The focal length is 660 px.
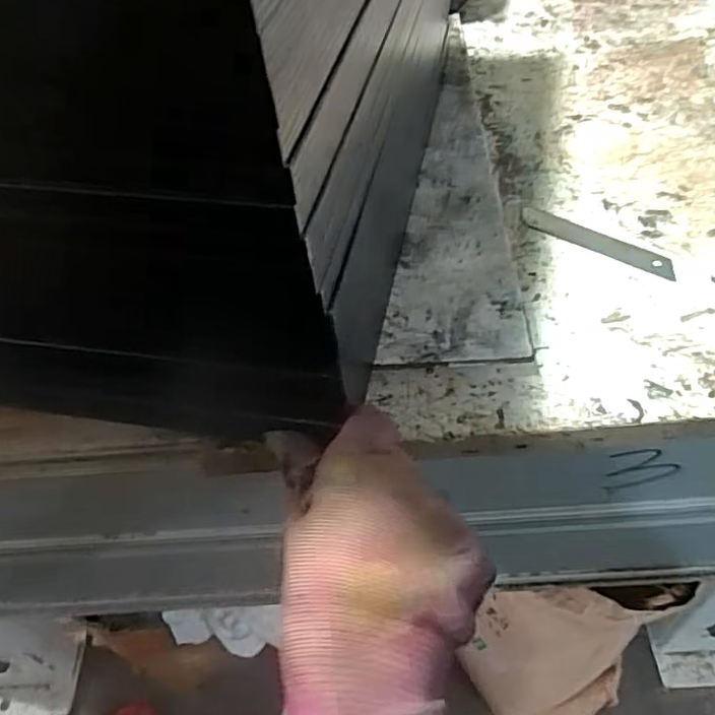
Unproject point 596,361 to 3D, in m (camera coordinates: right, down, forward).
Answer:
(0.123, 0.002, 0.339)

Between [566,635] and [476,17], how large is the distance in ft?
1.989

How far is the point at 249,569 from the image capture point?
1.652 feet

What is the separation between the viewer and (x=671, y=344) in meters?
0.342

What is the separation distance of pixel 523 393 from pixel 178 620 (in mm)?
617

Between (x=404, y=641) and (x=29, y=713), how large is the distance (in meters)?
1.095

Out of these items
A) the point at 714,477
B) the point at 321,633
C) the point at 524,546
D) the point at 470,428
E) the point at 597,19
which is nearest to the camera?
the point at 321,633

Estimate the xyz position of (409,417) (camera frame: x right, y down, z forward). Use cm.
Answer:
(2.6, 3.0, 32.3)

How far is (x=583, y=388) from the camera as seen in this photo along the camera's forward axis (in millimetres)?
328

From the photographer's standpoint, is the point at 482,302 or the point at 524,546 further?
the point at 524,546

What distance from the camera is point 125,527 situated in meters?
0.449

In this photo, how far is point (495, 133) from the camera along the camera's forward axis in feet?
1.557

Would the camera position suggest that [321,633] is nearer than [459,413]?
Yes

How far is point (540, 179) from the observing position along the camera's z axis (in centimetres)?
44.1

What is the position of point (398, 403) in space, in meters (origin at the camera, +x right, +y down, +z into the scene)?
(0.021, 0.023, 0.330)

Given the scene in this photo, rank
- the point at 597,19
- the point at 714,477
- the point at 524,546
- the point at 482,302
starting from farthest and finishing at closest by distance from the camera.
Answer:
the point at 597,19 → the point at 524,546 → the point at 714,477 → the point at 482,302

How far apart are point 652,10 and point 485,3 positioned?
0.144 metres

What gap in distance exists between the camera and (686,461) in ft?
1.299

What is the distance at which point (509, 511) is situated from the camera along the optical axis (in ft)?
1.464

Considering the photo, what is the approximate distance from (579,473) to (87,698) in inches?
39.24

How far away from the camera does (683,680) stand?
103.7 cm

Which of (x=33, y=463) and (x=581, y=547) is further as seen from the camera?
(x=581, y=547)

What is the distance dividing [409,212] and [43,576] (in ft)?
1.292
